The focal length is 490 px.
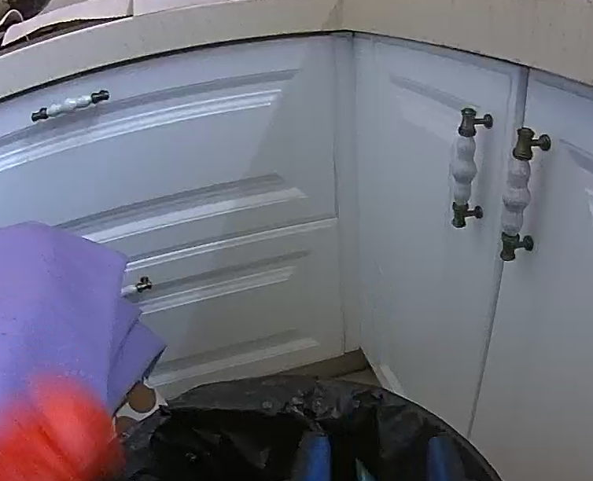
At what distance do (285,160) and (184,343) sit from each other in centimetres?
38.5

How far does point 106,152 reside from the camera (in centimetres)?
68.5

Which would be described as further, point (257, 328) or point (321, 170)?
point (257, 328)

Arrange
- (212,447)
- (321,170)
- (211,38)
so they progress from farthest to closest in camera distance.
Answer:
(321,170), (211,38), (212,447)

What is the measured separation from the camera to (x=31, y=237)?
41.8cm

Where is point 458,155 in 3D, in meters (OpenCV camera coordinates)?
(0.143, -0.081, 0.419)

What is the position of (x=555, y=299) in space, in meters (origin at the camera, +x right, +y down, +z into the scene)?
(0.216, 0.044, 0.364)

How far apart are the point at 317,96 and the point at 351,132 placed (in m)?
0.08

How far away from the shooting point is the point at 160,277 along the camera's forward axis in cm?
80.5

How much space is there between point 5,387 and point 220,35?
0.55m

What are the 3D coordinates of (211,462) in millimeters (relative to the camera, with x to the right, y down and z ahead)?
(-63, 150, 308)

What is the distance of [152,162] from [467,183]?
18.71 inches

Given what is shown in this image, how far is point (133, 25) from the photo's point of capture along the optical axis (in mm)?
597

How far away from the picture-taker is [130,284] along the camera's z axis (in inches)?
31.25

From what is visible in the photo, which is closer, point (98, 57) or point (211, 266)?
point (98, 57)

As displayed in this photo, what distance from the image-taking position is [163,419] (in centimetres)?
28.9

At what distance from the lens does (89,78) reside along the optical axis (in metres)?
0.62

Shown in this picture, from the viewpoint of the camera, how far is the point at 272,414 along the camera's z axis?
29.6 centimetres

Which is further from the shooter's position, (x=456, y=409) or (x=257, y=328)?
(x=257, y=328)

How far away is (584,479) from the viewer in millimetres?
338

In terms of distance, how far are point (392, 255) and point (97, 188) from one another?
0.46 metres

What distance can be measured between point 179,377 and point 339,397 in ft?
2.25

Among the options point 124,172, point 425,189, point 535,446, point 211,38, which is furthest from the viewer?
point 124,172
